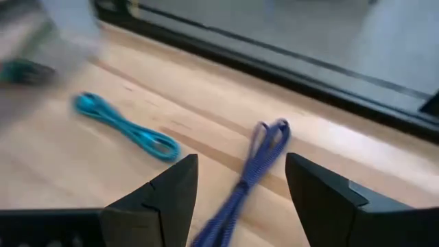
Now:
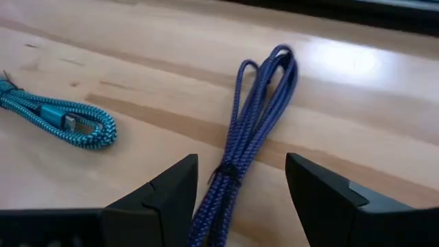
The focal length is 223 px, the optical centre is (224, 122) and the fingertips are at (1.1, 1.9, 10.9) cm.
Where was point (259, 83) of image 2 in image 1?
[267, 138]
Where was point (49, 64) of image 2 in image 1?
[140, 104]
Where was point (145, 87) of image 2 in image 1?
[197, 128]
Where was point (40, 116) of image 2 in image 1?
[140, 138]
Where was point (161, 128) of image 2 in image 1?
[206, 156]
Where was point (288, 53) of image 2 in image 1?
[286, 124]
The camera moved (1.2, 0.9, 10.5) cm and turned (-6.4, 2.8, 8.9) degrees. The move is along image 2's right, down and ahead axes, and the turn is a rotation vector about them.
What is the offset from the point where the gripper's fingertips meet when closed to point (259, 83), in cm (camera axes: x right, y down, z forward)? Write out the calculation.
Match in image 1: (267, 138)
Lens distortion: small
Corrected for the turn = (267, 138) rotated by (6.4, -2.8, -8.9) degrees = (256, 107)
Disparity in y = 107 − 83 = 24 px
Pixels from centre = 107 − 122 = -15 px
Depth = (focal length × move down − pixels from centre × move ahead) ÷ disparity = (223 × 0.9 − (-15) × 10.5) ÷ 24 = (200.7 − (-157.5)) ÷ 24 = 358.2 ÷ 24 = 14.9 cm
Right of the camera = (x − centre x) × depth ÷ focal length = (259 − 224) × 14.9 ÷ 223 = 2.3 cm
Down from the camera = (y − centre y) × depth ÷ focal length = (83 − 122) × 14.9 ÷ 223 = -2.6 cm
From the fingertips = (right, down, depth) − fingertips = (2.3, -2.6, 14.9) − (1.1, 1.9, 10.9) = (1.2, -4.5, 4.0) cm
Would the fingertips close on that exact spot? no
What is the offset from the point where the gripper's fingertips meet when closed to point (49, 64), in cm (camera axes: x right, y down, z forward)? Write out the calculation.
Match in image 1: (140, 104)
Lens distortion: small
Corrected for the turn = (140, 104) rotated by (6.4, -2.8, -8.9) degrees = (122, 93)
Disparity in x = 122 − 49 = 73 px
Pixels from centre = 122 − 224 = -102 px
Depth = (focal length × move right − pixels from centre × move ahead) ÷ disparity = (223 × 1.2 − (-102) × 10.5) ÷ 73 = (267.6 − (-1071)) ÷ 73 = 1338.6 ÷ 73 = 18.3 cm
Right of the camera ≈ -14.6 cm
Down from the camera ≈ -4.9 cm
From the fingertips = (right, down, depth) − fingertips = (-14.6, -4.9, 18.3) − (1.1, 1.9, 10.9) = (-15.7, -6.8, 7.4) cm
Would the fingertips close on that exact spot? no
